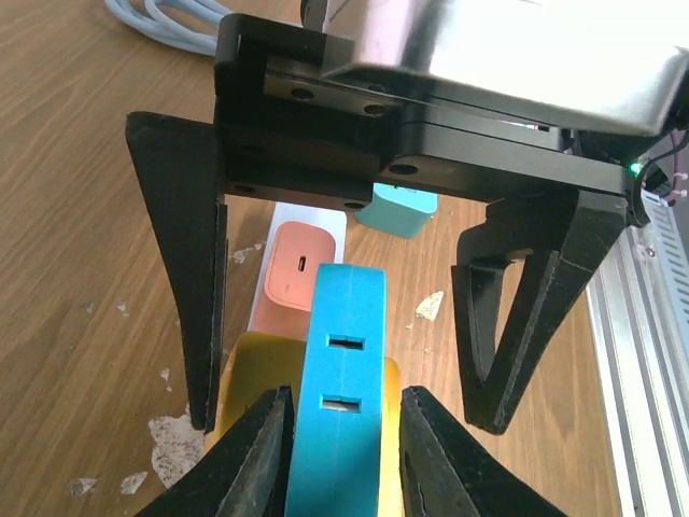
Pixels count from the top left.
> which one closer to camera, the spot at pixel (512, 325) or the spot at pixel (81, 237)? Format: JSON
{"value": "spot at pixel (512, 325)"}
> Between the spot at pixel (512, 325) and the spot at pixel (422, 284), what's the distance (mm)? Format: JSON
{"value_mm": 158}
> I want to know how far the spot at pixel (294, 36) is from the camera. (in mm) Format: JSON
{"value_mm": 96}
> Depth estimate for the spot at pixel (219, 175), please. (in mm) Format: JSON
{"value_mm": 98}
> how far apart the spot at pixel (127, 480) and the spot at pixel (219, 175)
(in mm) Format: JSON
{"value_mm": 153}
